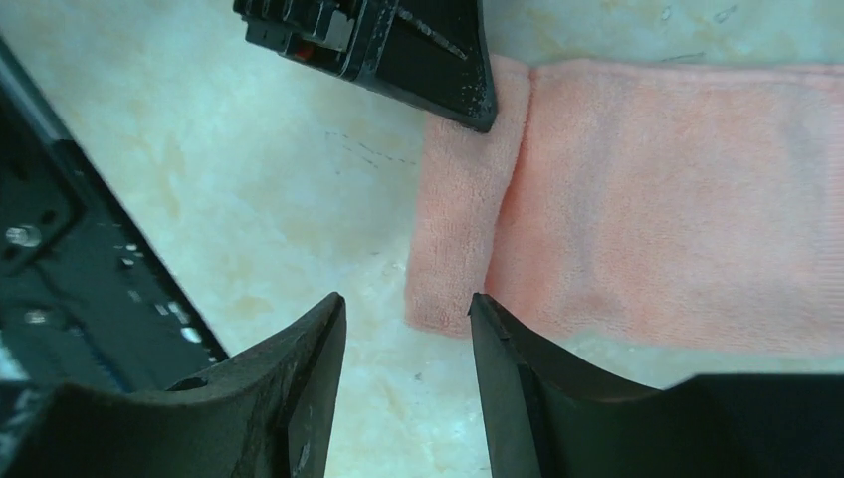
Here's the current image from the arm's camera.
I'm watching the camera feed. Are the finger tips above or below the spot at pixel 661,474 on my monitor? Above.
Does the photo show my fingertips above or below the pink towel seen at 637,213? Below.
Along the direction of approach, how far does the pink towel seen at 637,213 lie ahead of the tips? 6.2 centimeters.
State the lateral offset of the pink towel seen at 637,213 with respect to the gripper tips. Right: 10.7 centimeters.
